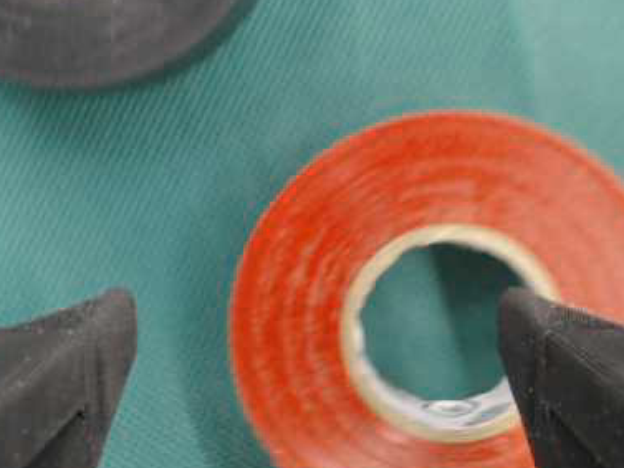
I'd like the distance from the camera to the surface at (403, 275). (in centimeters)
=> 19.5 centimeters
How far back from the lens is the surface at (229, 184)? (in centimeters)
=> 19.5 centimeters
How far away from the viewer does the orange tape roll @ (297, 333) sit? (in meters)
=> 0.179 meters
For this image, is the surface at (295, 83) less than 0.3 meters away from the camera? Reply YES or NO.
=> YES
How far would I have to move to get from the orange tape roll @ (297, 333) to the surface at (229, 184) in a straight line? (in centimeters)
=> 3.3 centimeters
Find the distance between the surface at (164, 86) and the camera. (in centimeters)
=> 19.5 centimeters
